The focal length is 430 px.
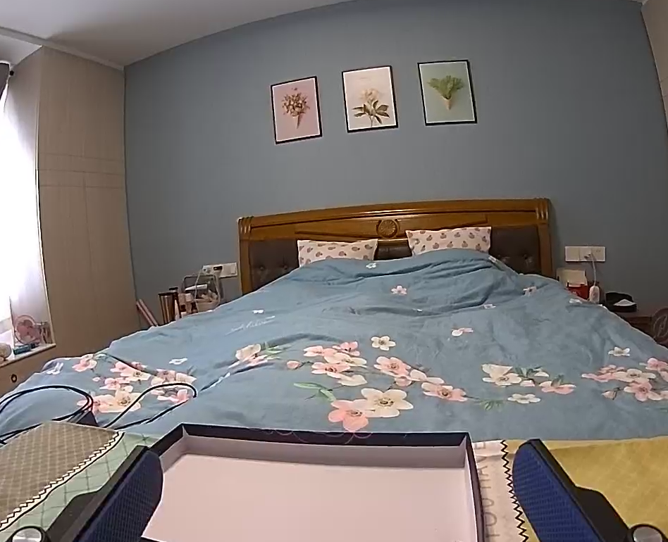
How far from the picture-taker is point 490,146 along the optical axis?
89.02 inches

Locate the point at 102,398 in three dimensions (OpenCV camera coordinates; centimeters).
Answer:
(-52.2, 27.2, 84.2)

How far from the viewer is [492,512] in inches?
11.08

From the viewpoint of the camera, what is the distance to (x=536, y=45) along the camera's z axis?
212.2 centimetres

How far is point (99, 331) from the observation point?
2558mm

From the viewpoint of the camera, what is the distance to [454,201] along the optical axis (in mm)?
2284

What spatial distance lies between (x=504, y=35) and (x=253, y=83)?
5.187 feet

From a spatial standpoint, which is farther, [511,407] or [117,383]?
[117,383]

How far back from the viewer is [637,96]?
1978 millimetres

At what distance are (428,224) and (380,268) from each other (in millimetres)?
414

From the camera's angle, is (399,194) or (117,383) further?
(399,194)

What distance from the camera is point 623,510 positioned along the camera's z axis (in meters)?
0.242

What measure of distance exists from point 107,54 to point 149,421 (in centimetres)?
292.5

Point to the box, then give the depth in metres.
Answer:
(318, 510), 0.309 metres

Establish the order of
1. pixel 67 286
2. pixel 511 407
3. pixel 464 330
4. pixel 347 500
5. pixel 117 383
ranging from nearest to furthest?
pixel 347 500, pixel 511 407, pixel 117 383, pixel 464 330, pixel 67 286

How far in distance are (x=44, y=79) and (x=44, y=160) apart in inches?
21.70

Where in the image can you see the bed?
(403, 328)

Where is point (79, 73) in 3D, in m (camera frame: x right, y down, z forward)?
(-1.717, -1.419, 2.378)

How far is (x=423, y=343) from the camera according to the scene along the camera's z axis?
105.9 centimetres
